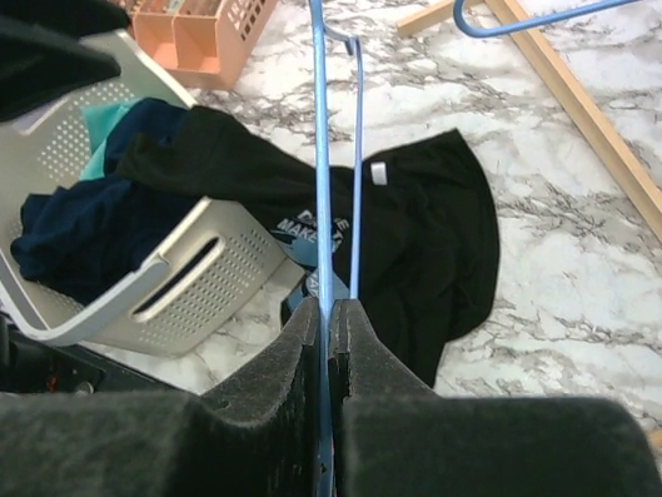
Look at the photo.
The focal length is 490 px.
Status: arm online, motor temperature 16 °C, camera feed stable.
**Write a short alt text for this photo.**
A robot gripper holds a blue hanger above a marble-patterned surface with a basket of clothes and a black garment.

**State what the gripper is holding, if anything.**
The gripper is holding a blue clothes hanger.

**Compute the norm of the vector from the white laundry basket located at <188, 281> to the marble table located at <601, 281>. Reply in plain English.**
~42.7 cm

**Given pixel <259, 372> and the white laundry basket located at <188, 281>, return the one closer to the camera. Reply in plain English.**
Pixel <259, 372>, it seems.

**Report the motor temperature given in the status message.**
The motor temperature is 16 °C.

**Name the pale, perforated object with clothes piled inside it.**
A laundry basket

